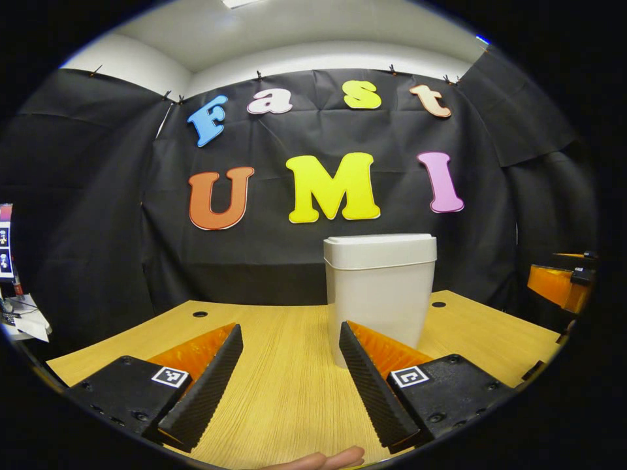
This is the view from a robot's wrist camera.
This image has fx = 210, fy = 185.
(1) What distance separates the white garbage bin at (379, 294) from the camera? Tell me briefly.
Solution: Roughly 30.6 cm.
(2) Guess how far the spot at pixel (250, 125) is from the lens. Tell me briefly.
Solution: Roughly 88.8 cm from the viewpoint.
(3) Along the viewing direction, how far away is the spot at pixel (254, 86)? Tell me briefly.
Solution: 91.8 cm, roughly.
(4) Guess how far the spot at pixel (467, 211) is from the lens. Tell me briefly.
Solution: Roughly 74.2 cm from the viewpoint.
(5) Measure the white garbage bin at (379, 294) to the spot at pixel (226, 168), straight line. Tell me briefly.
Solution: About 88.6 cm, straight-line.
